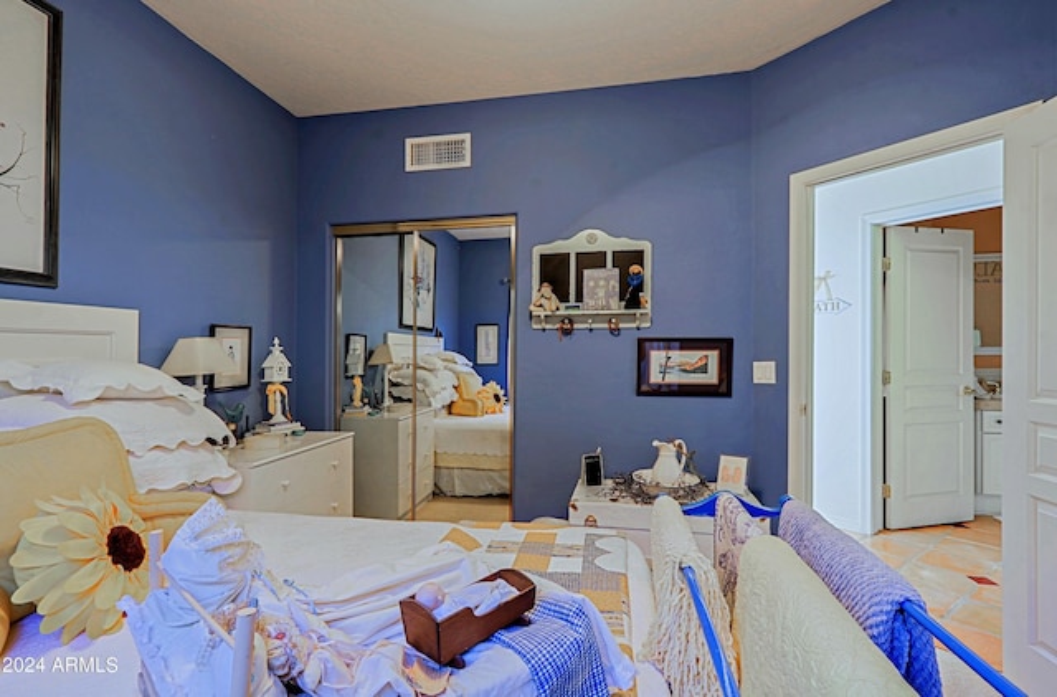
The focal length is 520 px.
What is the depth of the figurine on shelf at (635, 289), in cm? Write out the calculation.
Edges: (635, 263), (635, 309)
Actual size ~ 26.5 cm
Apparent size = 309 - 263 = 46 px
Distance from the camera = focal length * actual size / apparent size = 520 * 26.5 / 46 = 299.6 cm
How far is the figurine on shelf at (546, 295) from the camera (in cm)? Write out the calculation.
Edges: (530, 306), (561, 306)
Actual size ~ 18.8 cm
Apparent size = 561 - 530 = 31 px
Distance from the camera = focal length * actual size / apparent size = 520 * 18.8 / 31 = 315.4 cm
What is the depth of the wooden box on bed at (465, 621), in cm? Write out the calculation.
Edges: (405, 639), (535, 599)
Actual size ~ 24.3 cm
Apparent size = sqrt((535 - 405)**2 + (639 - 599)**2) = 136 px
Distance from the camera = focal length * actual size / apparent size = 520 * 24.3 / 136 = 92.9 cm
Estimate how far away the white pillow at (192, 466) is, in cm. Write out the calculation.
Edges: (130, 469), (240, 474)
Actual size ~ 36.1 cm
Apparent size = sqrt((240 - 130)**2 + (474 - 469)**2) = 110 px
Distance from the camera = focal length * actual size / apparent size = 520 * 36.1 / 110 = 170.7 cm
